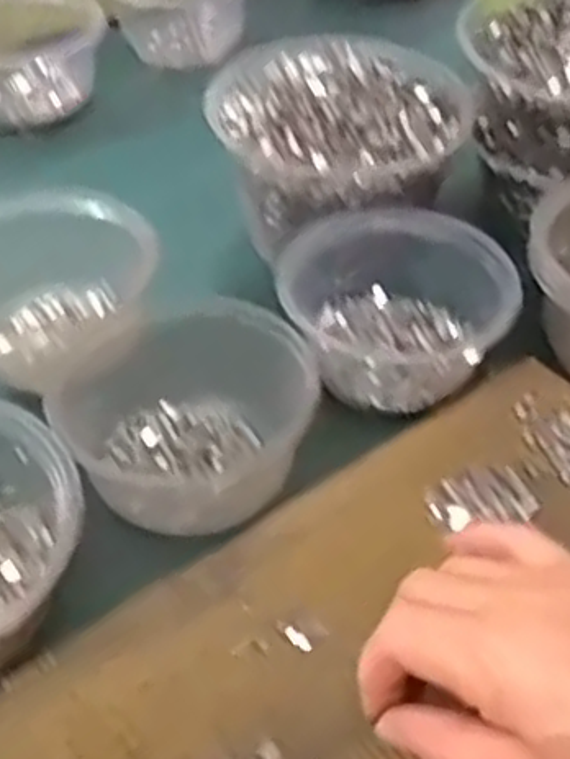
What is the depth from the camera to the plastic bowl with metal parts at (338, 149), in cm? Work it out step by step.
Edge pixels: (237, 176), (468, 91)
Actual size across the line of sight ≈ 14.2 cm
Size in pixels = √((468 - 237)² + (176 - 91)²) = 246 px
Focal length ≈ 1050 px
Distance from the camera = focal length × actual size / size in pixels = 1050 × 14.2 / 246 = 60.6 cm
